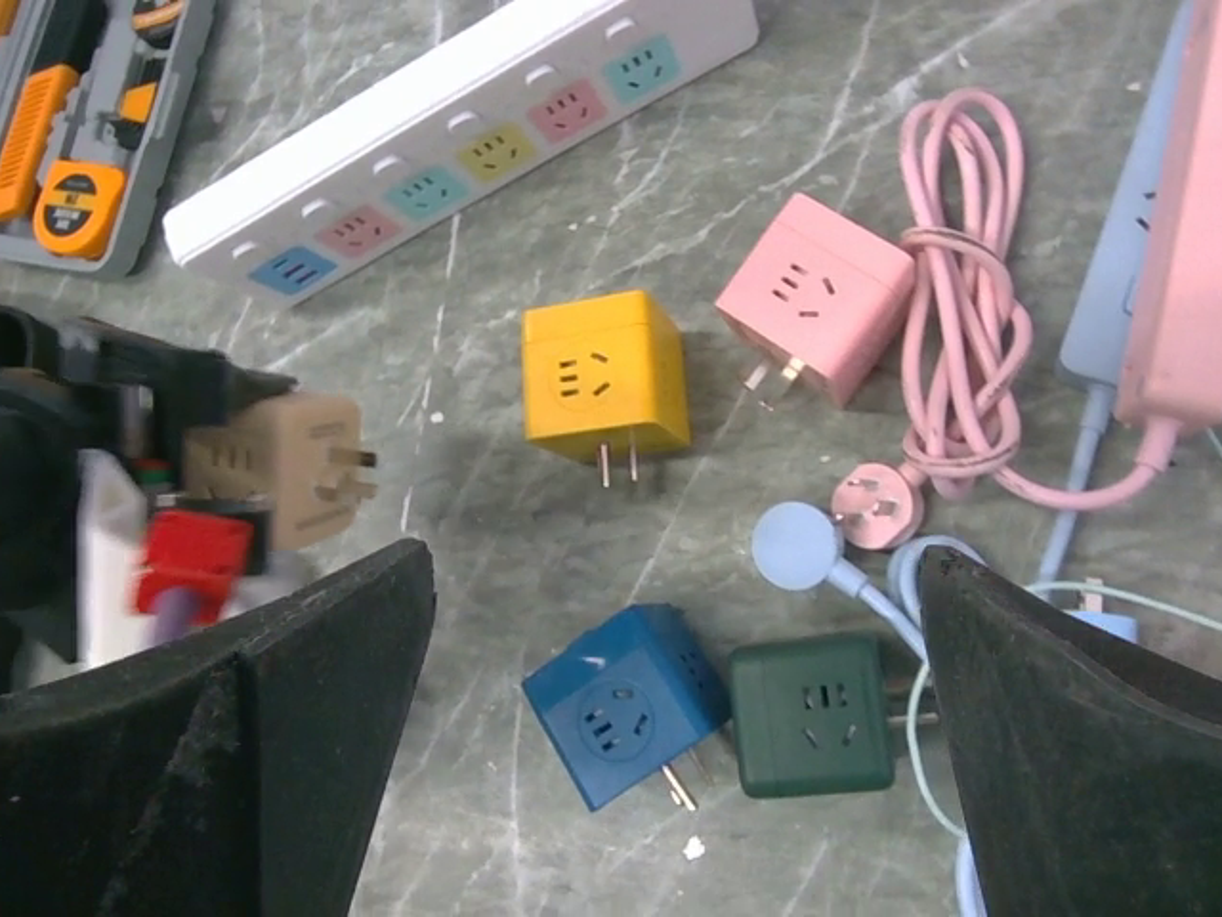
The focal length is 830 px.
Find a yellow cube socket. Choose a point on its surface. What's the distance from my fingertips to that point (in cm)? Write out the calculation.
Where the fingertips would meet: at (672, 559), depth ≈ 14.9 cm
Yellow cube socket: at (602, 344), depth ≈ 34.9 cm
Forward = object depth − fingertip depth = 34.9 − 14.9 = 20.0 cm
Right of the fingertips ≈ -3.7 cm
Down from the fingertips ≈ -6.5 cm
Straight-line distance = √(forward² + right² + down²) = √(20.0² + (-3.7)² + (-6.5)²) = 21.4 cm
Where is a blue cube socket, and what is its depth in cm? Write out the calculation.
Location: (625, 696)
Opposite edges: (587, 633), (667, 764)
Apparent span = √((667 − 587)² + (764 − 633)²) = 153 px
Real span ≈ 5.8 cm
Depth = focal length × real span ÷ apparent span = 830 × 5.8 ÷ 153 = 31.5 cm
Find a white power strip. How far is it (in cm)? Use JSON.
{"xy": [556, 65], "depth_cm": 37.5}
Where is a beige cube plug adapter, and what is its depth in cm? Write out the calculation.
Location: (287, 453)
Opposite edges: (257, 404), (305, 547)
Apparent span = √((305 − 257)² + (547 − 404)²) = 151 px
Real span ≈ 5.7 cm
Depth = focal length × real span ÷ apparent span = 830 × 5.7 ÷ 151 = 31.3 cm
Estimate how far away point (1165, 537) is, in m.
0.34
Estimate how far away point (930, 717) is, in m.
0.32
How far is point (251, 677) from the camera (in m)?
0.09
